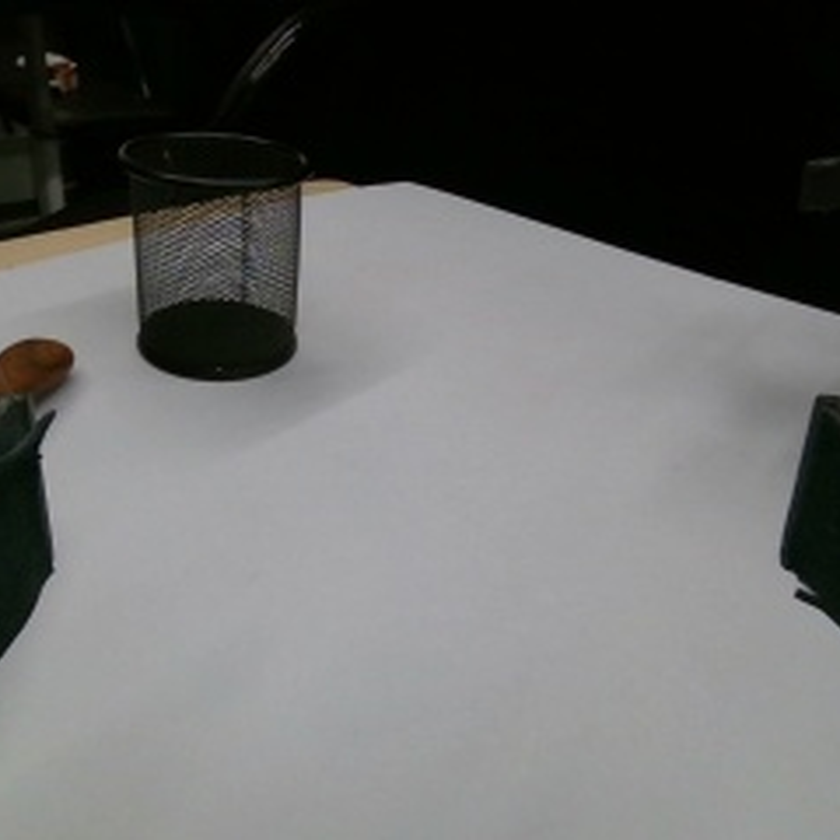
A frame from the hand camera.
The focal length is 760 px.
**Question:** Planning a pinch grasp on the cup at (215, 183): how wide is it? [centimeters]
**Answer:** About 7.4 cm

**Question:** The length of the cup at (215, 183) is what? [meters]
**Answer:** About 0.128 m

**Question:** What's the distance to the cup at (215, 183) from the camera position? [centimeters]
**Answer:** About 32.0 cm

